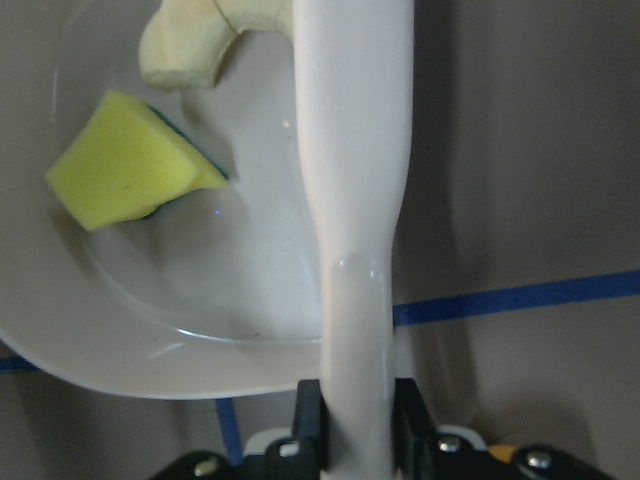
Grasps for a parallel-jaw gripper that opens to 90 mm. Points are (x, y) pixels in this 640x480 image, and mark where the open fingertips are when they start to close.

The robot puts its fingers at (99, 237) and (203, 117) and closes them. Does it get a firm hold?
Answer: Yes

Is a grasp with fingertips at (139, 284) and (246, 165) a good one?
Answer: No

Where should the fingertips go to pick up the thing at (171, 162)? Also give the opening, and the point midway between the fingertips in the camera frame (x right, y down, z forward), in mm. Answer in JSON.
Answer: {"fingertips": [[148, 251], [151, 77]], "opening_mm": 81, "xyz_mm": [-81, -36, 219]}

